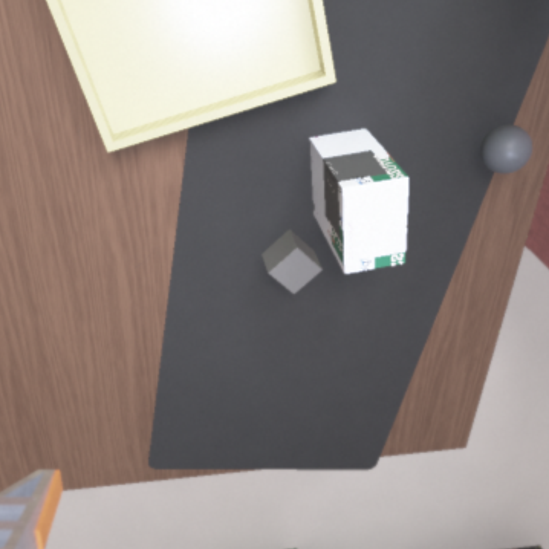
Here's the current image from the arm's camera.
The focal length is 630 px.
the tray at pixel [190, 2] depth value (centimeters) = 43.5
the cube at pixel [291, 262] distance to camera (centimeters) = 53.0
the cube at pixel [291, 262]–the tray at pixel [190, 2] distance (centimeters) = 21.4
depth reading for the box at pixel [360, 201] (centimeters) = 43.7
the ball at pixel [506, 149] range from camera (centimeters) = 50.9
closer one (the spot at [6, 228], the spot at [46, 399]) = spot at [6, 228]
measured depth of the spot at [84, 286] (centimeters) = 54.4
